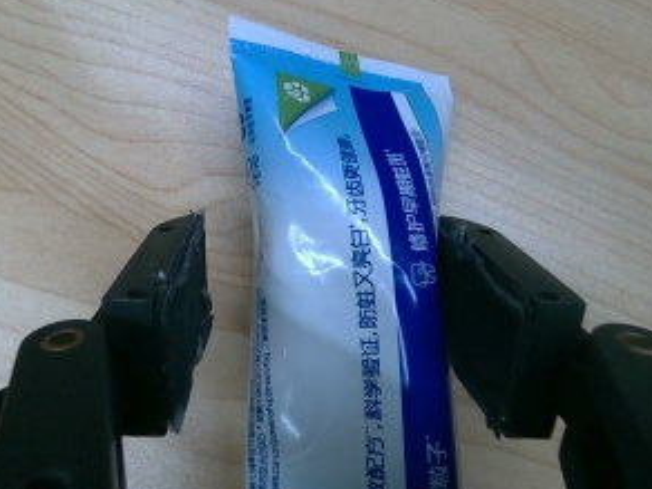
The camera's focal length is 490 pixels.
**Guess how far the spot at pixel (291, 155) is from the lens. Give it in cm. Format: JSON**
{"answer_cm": 9.5}

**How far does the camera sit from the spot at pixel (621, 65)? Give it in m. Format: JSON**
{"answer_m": 0.141}

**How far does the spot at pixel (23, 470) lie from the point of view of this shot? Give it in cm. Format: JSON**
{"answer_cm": 4.4}

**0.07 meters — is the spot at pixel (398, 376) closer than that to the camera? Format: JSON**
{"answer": false}

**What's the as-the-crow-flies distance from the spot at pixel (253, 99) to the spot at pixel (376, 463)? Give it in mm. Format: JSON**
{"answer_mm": 73}

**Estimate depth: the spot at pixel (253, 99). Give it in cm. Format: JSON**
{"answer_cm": 9.9}

